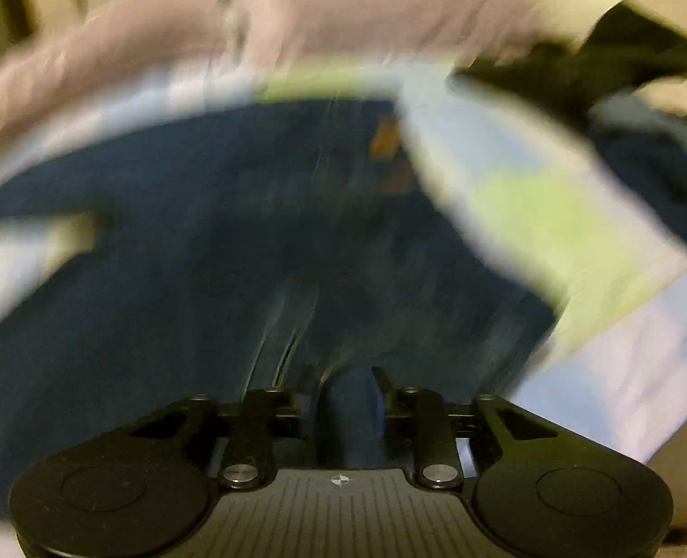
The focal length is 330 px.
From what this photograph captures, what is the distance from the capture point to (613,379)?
7.40 inches

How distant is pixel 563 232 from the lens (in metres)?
0.28

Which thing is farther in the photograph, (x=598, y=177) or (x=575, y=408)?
(x=598, y=177)

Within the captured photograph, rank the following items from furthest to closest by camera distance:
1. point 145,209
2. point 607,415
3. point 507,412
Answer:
1. point 145,209
2. point 607,415
3. point 507,412

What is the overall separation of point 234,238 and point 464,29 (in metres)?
0.67

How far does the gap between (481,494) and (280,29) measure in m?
0.66

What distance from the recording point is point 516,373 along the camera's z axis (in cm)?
19.2

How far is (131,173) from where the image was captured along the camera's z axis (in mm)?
314

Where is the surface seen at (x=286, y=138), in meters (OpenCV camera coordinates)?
(-0.058, -0.145, 0.330)

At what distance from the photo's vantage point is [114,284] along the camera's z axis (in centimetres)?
23.0

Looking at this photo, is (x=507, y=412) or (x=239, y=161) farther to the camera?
(x=239, y=161)

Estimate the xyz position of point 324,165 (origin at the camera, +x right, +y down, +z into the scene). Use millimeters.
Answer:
(-17, -104, 304)

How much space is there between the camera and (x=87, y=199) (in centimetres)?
29.5

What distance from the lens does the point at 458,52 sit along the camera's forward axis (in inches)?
21.88

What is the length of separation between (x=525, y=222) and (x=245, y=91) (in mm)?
437

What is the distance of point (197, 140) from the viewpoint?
345 millimetres

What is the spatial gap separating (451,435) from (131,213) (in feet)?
1.04

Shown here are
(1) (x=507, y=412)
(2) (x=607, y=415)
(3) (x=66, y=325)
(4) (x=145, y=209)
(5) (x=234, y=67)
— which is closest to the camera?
(1) (x=507, y=412)

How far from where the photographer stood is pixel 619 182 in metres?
0.31

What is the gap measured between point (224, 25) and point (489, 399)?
0.73 m

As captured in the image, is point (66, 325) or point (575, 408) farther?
point (66, 325)

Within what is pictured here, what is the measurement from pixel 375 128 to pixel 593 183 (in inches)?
11.02

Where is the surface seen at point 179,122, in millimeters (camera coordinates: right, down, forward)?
(-215, -211, 383)
